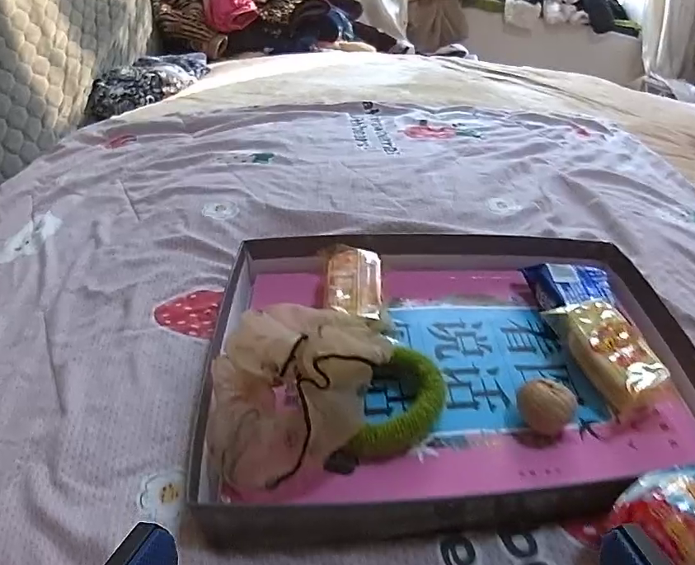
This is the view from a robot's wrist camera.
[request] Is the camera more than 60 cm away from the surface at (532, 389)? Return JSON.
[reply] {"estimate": false}
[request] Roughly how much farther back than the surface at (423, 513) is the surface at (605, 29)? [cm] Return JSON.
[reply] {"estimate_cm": 214.2}
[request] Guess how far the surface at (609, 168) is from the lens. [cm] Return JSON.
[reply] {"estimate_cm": 61.3}
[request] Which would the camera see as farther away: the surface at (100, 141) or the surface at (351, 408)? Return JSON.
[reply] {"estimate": "surface at (100, 141)"}
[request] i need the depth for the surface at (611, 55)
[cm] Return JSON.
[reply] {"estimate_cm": 244.4}
